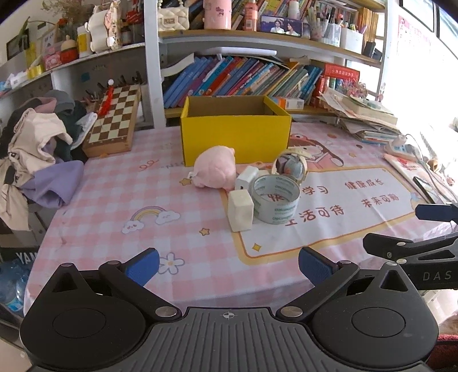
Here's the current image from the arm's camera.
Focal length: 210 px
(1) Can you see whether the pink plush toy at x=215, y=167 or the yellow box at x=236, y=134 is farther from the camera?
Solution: the yellow box
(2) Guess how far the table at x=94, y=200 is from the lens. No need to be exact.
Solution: 38 cm
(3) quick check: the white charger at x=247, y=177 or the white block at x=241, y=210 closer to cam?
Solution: the white block
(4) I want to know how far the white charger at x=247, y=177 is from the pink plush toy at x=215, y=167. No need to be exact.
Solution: 6 cm
